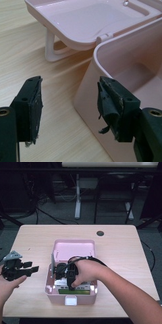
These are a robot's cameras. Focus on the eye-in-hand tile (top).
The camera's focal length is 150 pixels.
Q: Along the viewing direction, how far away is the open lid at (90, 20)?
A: Approximately 25.5cm
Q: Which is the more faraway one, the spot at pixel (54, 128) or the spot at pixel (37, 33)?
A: The spot at pixel (37, 33)
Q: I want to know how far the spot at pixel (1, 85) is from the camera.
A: Approximately 24.3cm
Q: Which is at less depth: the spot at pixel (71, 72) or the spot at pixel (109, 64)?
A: The spot at pixel (109, 64)
